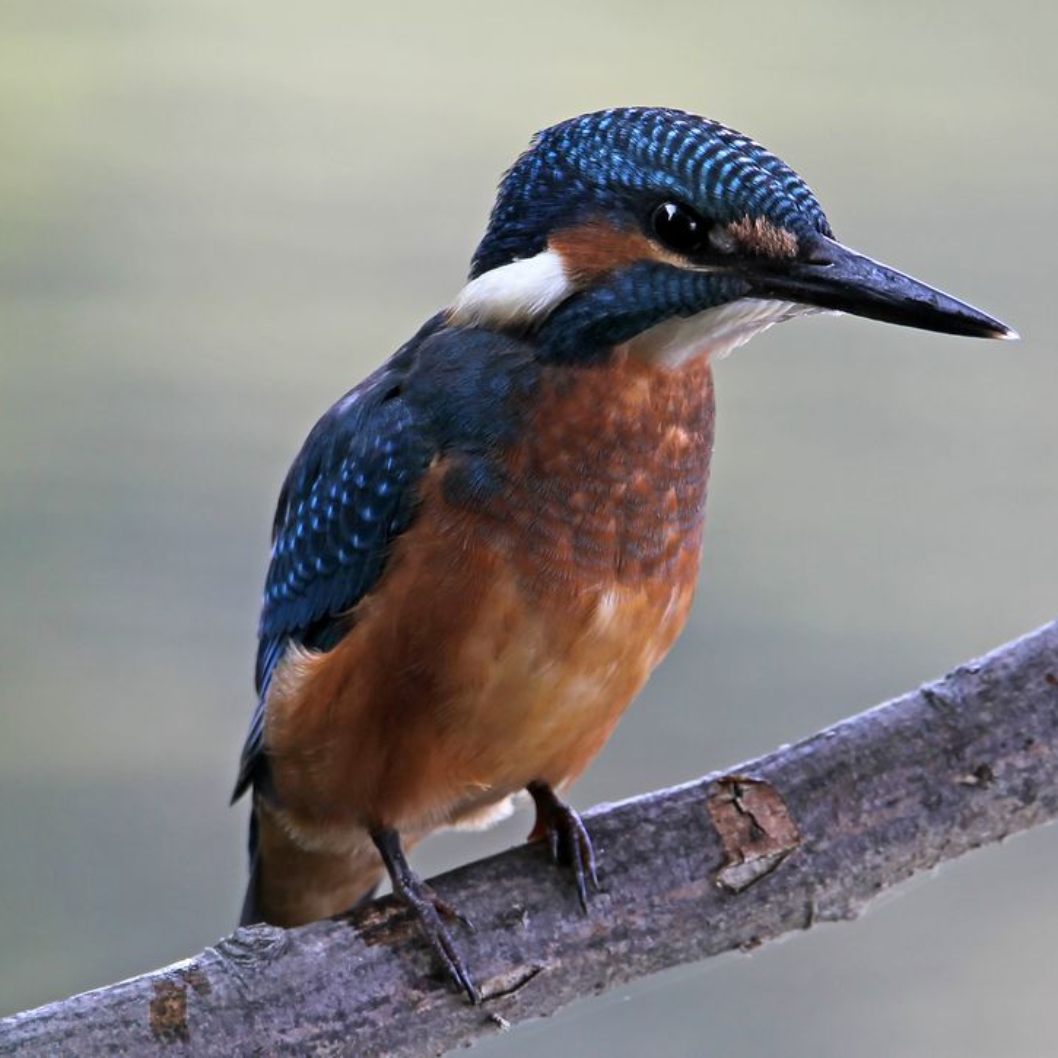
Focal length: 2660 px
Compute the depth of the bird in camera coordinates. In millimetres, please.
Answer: roughly 340 millimetres
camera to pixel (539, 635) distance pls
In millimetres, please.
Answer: roughly 342 millimetres
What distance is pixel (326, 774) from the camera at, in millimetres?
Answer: roughly 360 millimetres
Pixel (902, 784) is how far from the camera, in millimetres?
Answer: roughly 355 millimetres
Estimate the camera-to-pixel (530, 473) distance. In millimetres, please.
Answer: roughly 340 millimetres
